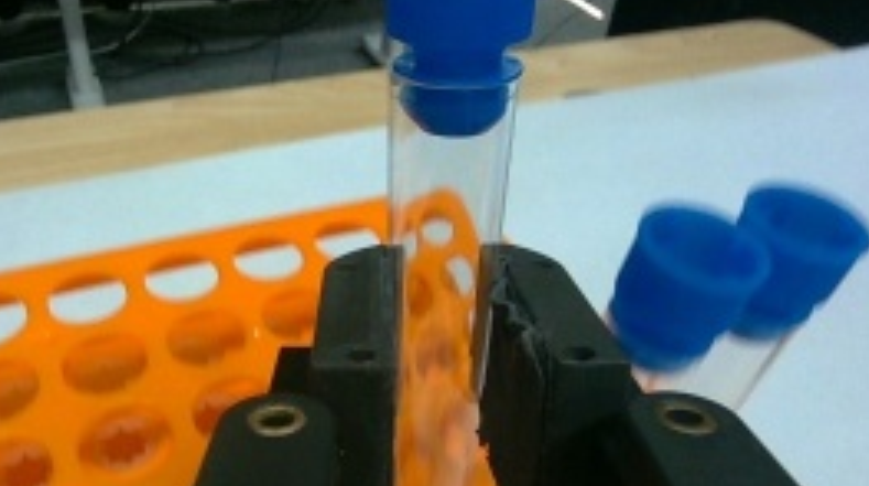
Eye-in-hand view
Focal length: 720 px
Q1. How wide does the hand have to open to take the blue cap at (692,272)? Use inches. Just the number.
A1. 0.6

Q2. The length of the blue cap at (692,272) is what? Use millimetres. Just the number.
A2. 22

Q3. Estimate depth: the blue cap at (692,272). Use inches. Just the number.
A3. 3.4

